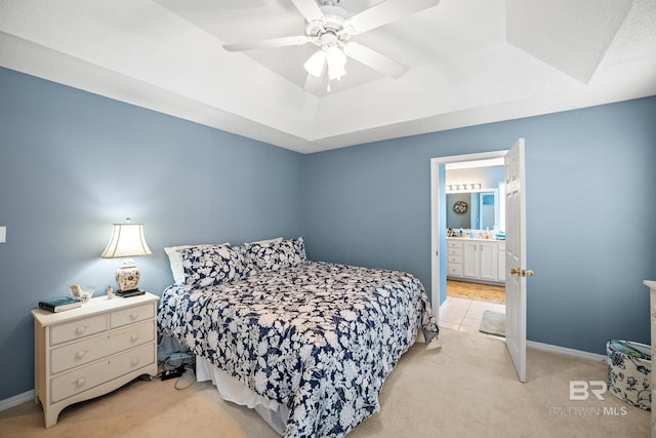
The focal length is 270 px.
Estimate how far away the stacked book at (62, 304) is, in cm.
194.2
